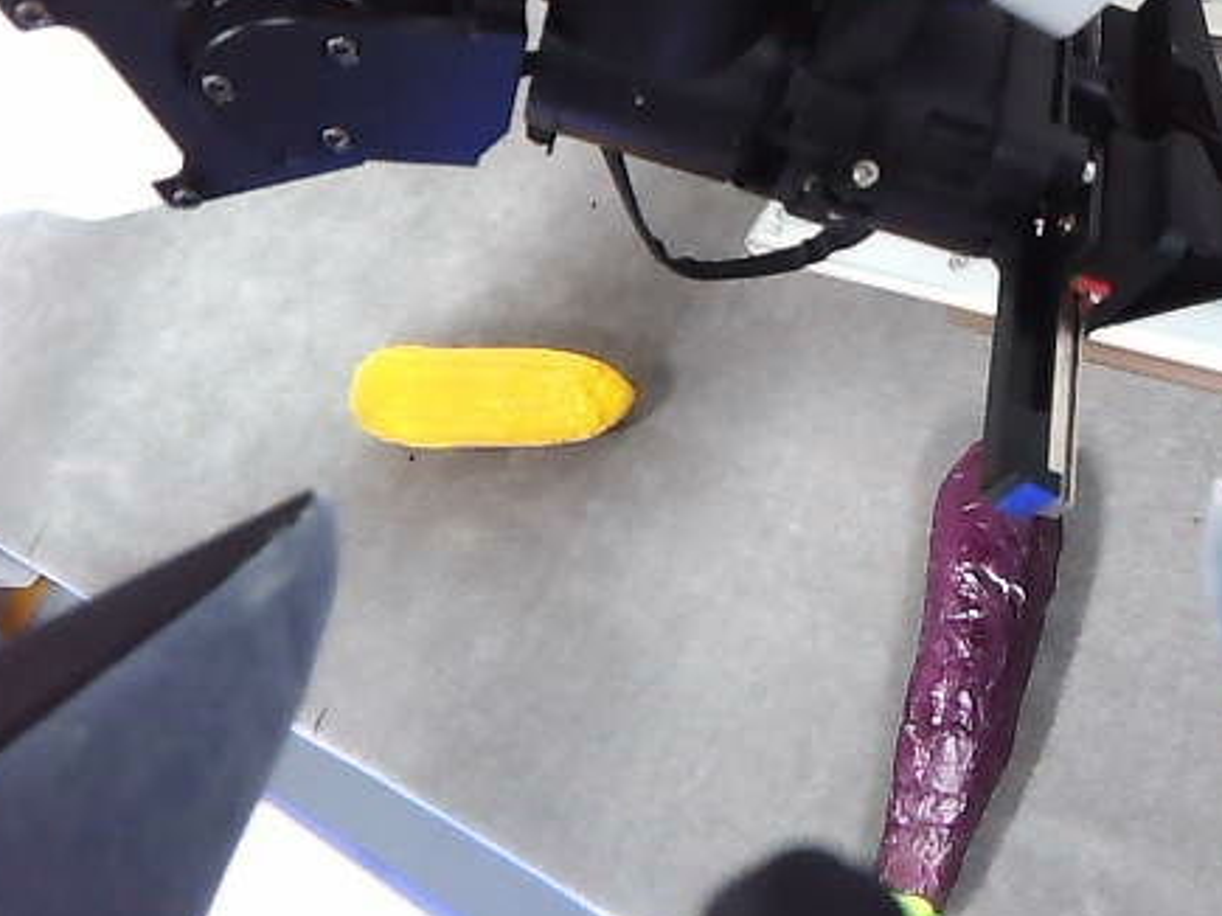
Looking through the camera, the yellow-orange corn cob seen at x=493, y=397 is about 20 inches away.
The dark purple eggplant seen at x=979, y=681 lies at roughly 15 inches from the camera.
